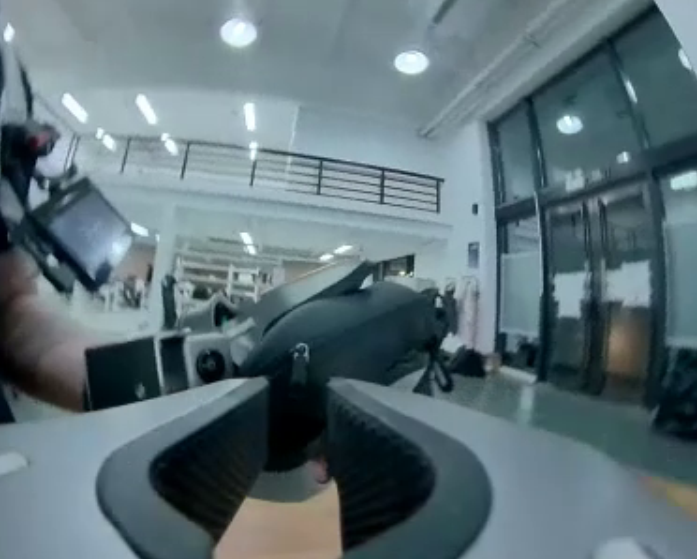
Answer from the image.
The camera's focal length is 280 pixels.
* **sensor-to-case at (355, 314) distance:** 15 centimeters
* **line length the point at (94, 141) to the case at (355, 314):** 608 centimeters
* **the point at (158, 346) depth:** 11 centimeters
